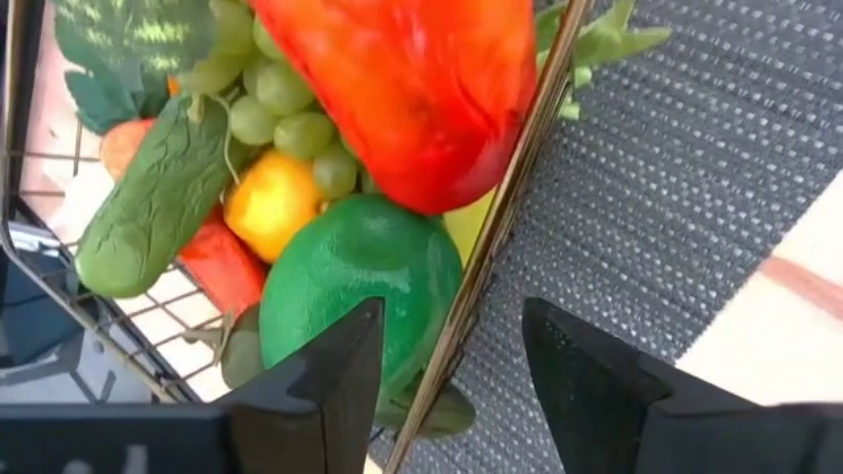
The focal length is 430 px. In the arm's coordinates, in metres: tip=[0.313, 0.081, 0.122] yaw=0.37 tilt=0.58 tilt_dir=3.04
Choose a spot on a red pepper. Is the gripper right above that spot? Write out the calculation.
Red pepper: at (416, 67)
Going straight down, the gripper lands at: (564, 252)
Gap right in the picture ≈ -0.004 m
Gap up in the picture ≈ 0.058 m
Picture right, in the arm's axes = (cos(yaw), sin(yaw)) = (cos(0.37), sin(0.37)) = (0.932, 0.362)
Picture up, in the arm's axes = (-sin(yaw), cos(yaw)) = (-0.362, 0.932)
Move = gap right × picture right + gap up × picture up = -0.004 × (0.932, 0.362) + 0.058 × (-0.362, 0.932) = (-0.025, 0.053) m
New position = tip + move = (0.313, 0.081) + (-0.025, 0.053) = (0.288, 0.134) m
Distance to move = √((-0.025)² + 0.053²) = 0.059 m
Lined up (within 0.02 m)? 0.059 ≥ 0.02, so no
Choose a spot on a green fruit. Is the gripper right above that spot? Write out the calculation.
Green fruit: at (373, 249)
Going straight down, the gripper lands at: (564, 252)
Gap right in the picture ≈ -0.033 m
Gap up in the picture ≈ 0.014 m
Picture right, in the arm's axes = (cos(yaw), sin(yaw)) = (cos(0.37), sin(0.37)) = (0.932, 0.362)
Picture up, in the arm's axes = (-sin(yaw), cos(yaw)) = (-0.362, 0.932)
Move = gap right × picture right + gap up × picture up = -0.033 × (0.932, 0.362) + 0.014 × (-0.362, 0.932) = (-0.036, 0.001) m
New position = tip + move = (0.313, 0.081) + (-0.036, 0.001) = (0.277, 0.082) m
Distance to move = √((-0.036)² + 0.001²) = 0.036 m
Lined up (within 0.02 m)? 0.036 ≥ 0.02, so no
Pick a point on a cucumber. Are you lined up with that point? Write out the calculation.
Cucumber: at (153, 211)
Going straight down, the gripper lands at: (564, 252)
Gap right in the picture ≈ -0.122 m
Gap up in the picture ≈ 0.024 m
Picture right, in the arm's axes = (cos(yaw), sin(yaw)) = (cos(0.37), sin(0.37)) = (0.932, 0.362)
Picture up, in the arm's axes = (-sin(yaw), cos(yaw)) = (-0.362, 0.932)
Move = gap right × picture right + gap up × picture up = -0.122 × (0.932, 0.362) + 0.024 × (-0.362, 0.932) = (-0.122, -0.022) m
New position = tip + move = (0.313, 0.081) + (-0.122, -0.022) = (0.191, 0.059) m
Distance to move = √((-0.122)² + (-0.022)²) = 0.124 m
Lined up (within 0.02 m)? 0.124 ≥ 0.02, so no
